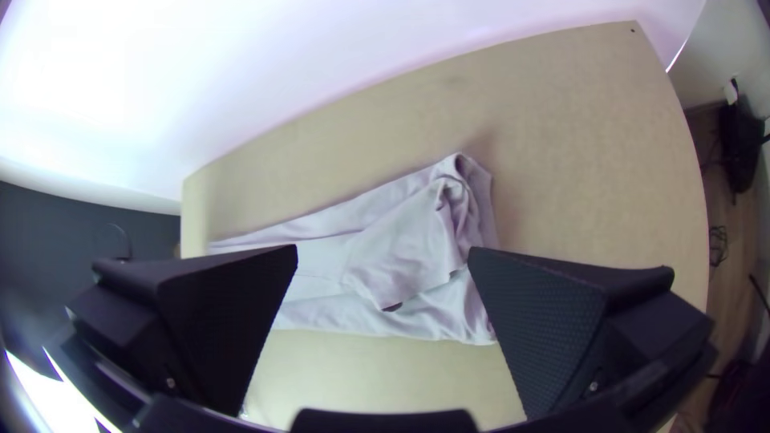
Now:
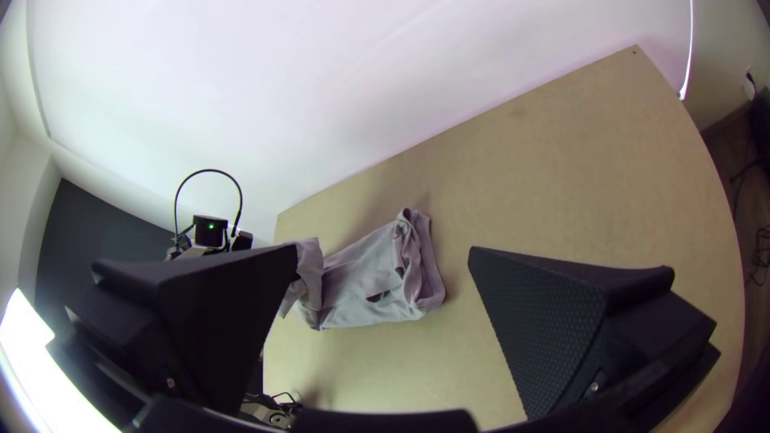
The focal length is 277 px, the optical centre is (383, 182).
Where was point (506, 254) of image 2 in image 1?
on the gripper
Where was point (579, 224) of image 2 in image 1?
hidden
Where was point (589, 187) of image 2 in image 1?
[542, 213]
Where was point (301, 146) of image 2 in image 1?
[180, 118]
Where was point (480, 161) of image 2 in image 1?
[391, 146]
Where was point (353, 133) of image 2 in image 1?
[233, 100]
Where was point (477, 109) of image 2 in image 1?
[394, 67]
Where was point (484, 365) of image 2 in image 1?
[393, 395]
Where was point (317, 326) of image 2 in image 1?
hidden
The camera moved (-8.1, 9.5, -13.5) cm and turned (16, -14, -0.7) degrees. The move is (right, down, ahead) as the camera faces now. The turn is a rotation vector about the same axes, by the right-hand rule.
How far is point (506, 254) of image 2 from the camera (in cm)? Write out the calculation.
Match in image 1: it moves with the camera, so can't triangulate
Estimated depth ≈ 8.2 cm
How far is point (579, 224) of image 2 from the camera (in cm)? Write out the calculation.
Match in image 1: hidden, so can't triangulate
Estimated depth ≈ 32.6 cm
